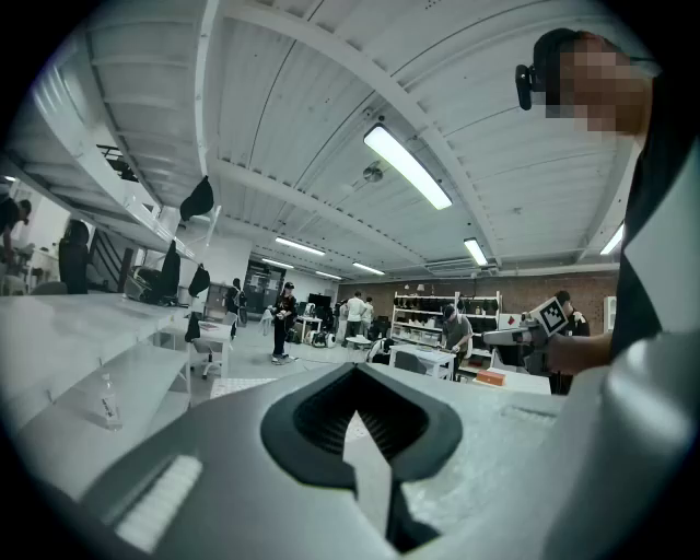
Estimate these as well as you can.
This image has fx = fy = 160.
The depth at the point at 483,251 is 9.6 feet.
From the viewpoint, the point at 301,341 is farther than the point at 400,207 by approximately 6.9 feet.
The photo places the point at 281,170 at a depth of 6.1 feet.
The depth of the point at 397,165 is 4.0 feet.
Of the point at 334,188 and the point at 470,179, the camera is closer to the point at 470,179.
